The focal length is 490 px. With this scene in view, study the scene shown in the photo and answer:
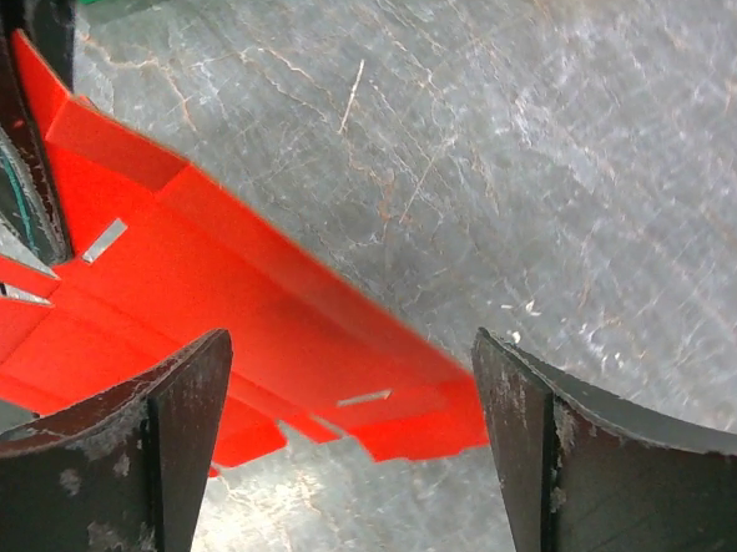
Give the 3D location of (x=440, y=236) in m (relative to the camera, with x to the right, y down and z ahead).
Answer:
(0.055, -0.031, 0.377)

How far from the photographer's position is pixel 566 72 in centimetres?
40.2

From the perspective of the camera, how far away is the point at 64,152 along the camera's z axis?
0.141m

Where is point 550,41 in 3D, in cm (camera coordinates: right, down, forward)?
(15.1, -19.5, 40.8)

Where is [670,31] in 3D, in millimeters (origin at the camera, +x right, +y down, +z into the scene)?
(251, -203, 409)

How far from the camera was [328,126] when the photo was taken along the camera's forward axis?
0.394m

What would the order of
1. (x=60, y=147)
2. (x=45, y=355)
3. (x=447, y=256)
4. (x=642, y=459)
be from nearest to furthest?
1. (x=642, y=459)
2. (x=60, y=147)
3. (x=45, y=355)
4. (x=447, y=256)

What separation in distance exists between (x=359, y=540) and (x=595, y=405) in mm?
299

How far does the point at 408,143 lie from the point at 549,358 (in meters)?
0.197

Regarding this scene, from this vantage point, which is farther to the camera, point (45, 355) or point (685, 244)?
point (685, 244)

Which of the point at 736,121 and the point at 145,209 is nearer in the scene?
the point at 145,209

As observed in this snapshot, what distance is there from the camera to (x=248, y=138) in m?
0.393

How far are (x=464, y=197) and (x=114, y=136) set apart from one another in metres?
0.286

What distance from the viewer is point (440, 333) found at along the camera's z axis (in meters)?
0.363

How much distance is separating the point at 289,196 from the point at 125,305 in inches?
8.46

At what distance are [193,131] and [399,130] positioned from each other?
0.168 meters

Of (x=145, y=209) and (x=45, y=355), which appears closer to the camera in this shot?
(x=145, y=209)

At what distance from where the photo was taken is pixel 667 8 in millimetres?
413

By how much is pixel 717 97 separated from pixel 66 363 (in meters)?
0.490

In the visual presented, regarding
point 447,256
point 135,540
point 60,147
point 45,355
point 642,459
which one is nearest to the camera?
point 642,459

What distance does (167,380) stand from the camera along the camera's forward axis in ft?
0.330

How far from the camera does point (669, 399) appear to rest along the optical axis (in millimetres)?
354

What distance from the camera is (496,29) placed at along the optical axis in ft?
1.346
